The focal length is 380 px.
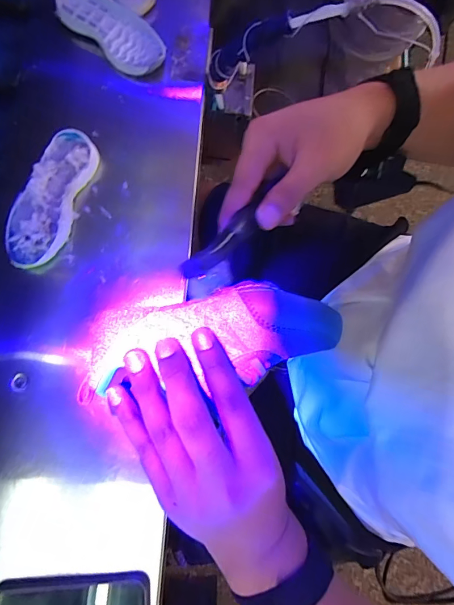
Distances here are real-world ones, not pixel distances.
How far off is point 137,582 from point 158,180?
0.520 m

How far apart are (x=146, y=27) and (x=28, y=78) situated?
176 millimetres

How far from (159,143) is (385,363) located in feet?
1.443

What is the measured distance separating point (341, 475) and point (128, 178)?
493 millimetres

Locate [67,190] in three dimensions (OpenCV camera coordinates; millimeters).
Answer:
(-195, -137, 453)

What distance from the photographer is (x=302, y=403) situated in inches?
18.44

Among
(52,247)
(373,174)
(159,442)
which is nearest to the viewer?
(159,442)

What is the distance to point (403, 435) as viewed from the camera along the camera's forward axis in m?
0.293

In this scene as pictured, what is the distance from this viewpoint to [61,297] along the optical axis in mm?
543

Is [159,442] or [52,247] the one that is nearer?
[159,442]

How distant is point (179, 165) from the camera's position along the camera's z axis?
0.586 m

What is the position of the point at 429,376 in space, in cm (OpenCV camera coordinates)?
(14.8, 5.4, 28.4)

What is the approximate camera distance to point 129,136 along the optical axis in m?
0.545

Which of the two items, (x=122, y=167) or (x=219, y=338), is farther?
(x=122, y=167)

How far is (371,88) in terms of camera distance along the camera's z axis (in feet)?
0.957

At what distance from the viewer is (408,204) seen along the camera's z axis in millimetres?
1300

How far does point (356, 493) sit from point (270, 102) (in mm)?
596

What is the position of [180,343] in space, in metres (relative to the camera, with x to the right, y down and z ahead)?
(-0.029, 0.025, 0.237)

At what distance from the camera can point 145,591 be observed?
40.7 cm

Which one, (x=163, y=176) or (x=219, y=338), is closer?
(x=219, y=338)

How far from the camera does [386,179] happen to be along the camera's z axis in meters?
0.337

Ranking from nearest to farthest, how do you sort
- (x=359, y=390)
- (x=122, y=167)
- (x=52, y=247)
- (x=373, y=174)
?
1. (x=373, y=174)
2. (x=359, y=390)
3. (x=52, y=247)
4. (x=122, y=167)

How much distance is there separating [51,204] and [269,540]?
1.351ft
